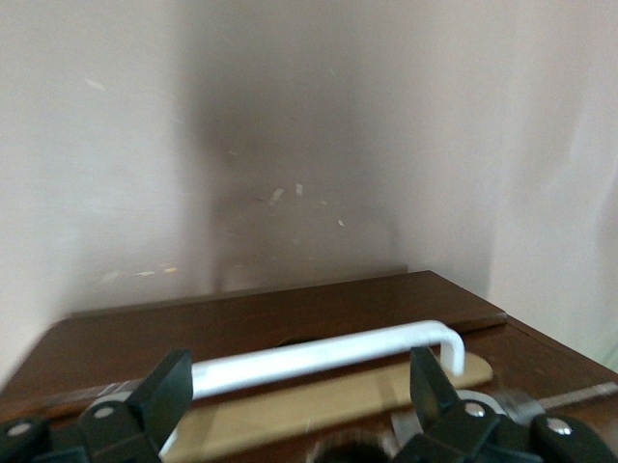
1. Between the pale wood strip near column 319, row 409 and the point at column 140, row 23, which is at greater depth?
point at column 140, row 23
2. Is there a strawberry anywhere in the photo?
No, there is no strawberry in the photo.
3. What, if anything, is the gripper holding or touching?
The gripper's fingers are at the white handle and seem to be touching it or very close to it.
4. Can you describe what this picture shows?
A white bar handle on a pale strip is attached to a dark brown wooden surface, with black gripper fingers in front and a scuffed, pale wall behind.
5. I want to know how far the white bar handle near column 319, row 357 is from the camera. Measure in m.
0.197
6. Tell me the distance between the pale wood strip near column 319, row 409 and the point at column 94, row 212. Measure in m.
0.212
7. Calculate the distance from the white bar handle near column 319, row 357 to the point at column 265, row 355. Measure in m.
0.028
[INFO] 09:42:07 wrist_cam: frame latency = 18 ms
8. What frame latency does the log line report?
18 ms
